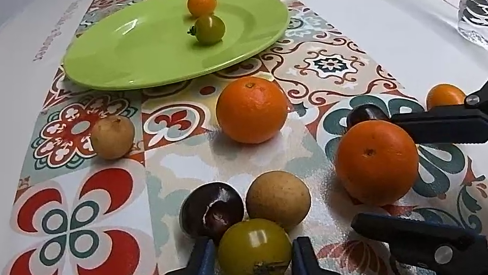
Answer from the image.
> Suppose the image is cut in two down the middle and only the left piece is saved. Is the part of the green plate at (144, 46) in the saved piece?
yes
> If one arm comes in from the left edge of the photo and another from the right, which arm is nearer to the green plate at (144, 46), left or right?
left
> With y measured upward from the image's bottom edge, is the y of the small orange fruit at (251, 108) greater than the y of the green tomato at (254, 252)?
yes
